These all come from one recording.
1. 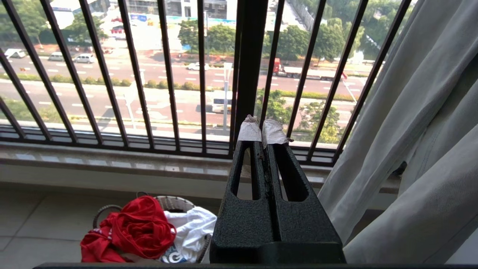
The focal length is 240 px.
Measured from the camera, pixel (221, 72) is 97.2 cm away.
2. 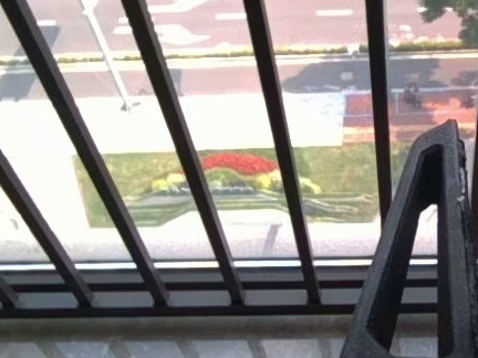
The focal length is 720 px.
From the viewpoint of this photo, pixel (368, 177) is 101.3 cm away.
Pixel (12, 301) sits 130.9 cm from the camera.
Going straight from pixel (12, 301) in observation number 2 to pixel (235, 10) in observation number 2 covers 71.8 cm.
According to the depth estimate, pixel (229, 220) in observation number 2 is 113.8 cm from the camera.
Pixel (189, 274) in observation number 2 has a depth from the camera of 128.1 cm.
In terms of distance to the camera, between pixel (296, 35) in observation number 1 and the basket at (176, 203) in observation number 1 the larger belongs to the basket at (176, 203) in observation number 1.
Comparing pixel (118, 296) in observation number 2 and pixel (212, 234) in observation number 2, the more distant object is pixel (118, 296) in observation number 2.
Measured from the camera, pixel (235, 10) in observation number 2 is 81.9 cm away.
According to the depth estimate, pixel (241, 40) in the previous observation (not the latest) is 86.1 cm from the camera.
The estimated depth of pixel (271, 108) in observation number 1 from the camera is 106.1 cm.
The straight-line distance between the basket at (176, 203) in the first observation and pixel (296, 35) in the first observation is 78.4 cm.
